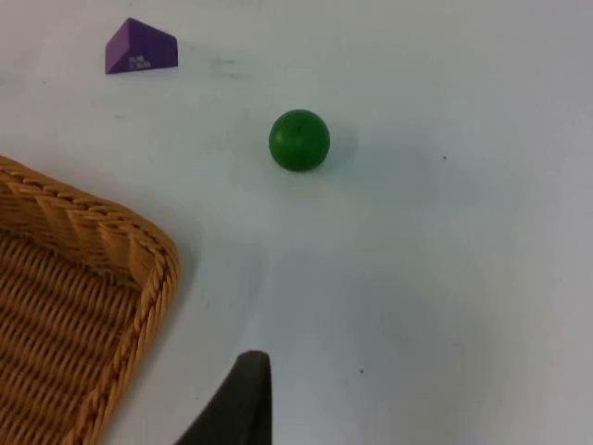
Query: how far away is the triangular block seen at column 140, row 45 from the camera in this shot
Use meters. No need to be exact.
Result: It's about 0.44 m away.
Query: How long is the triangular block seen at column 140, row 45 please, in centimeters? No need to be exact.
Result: About 6 cm.
